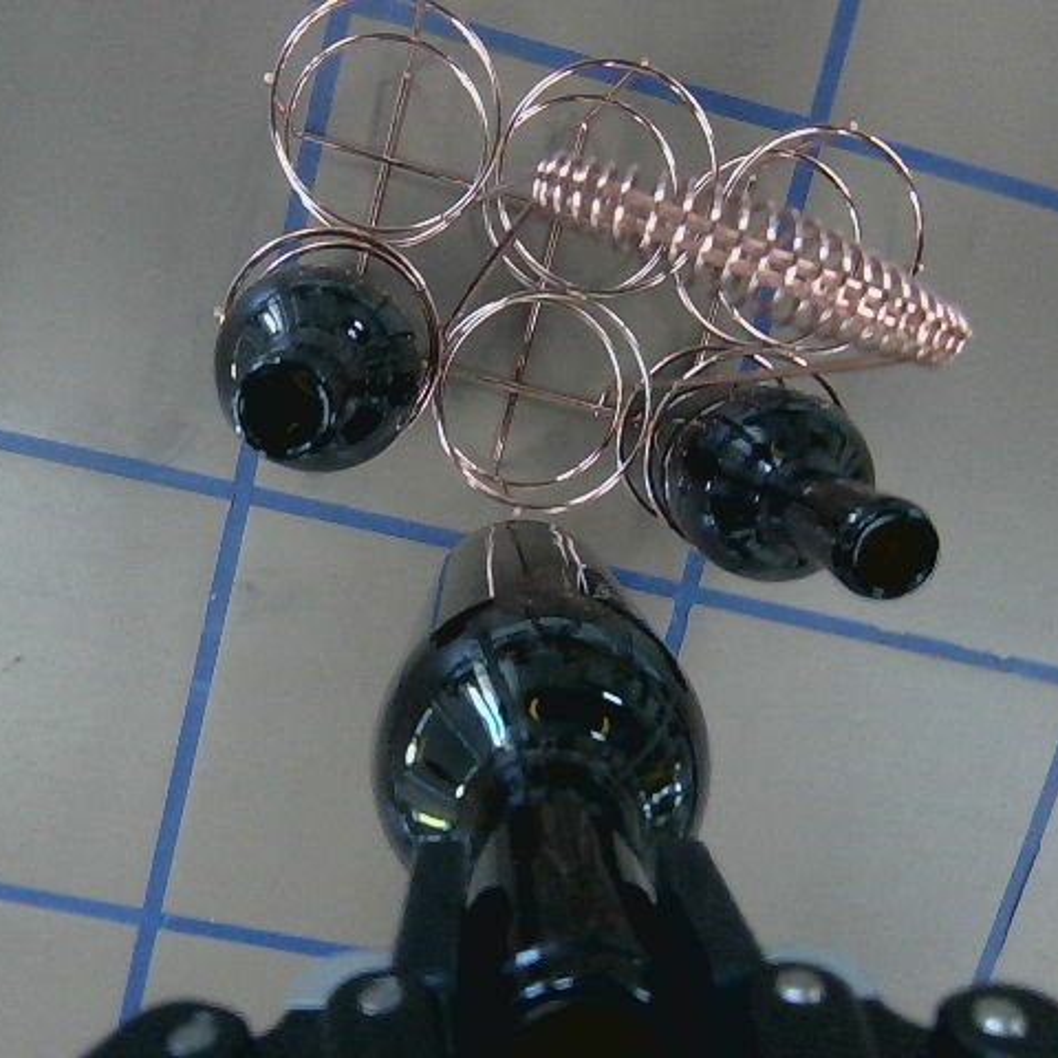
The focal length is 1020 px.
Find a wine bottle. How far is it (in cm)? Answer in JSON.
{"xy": [318, 362], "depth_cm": 25.7}
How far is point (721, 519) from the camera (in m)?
0.358
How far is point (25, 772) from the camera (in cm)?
53.2
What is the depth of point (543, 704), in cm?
19.3
